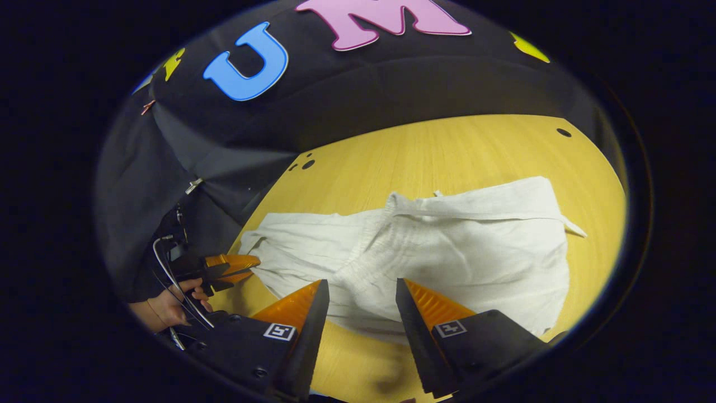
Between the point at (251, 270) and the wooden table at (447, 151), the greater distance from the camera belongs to the wooden table at (447, 151).
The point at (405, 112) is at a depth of 18.3 inches.
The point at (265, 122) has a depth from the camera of 21.3 inches.
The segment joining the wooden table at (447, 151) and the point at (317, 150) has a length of 20.8 inches.
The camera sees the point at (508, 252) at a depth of 5.8 inches.
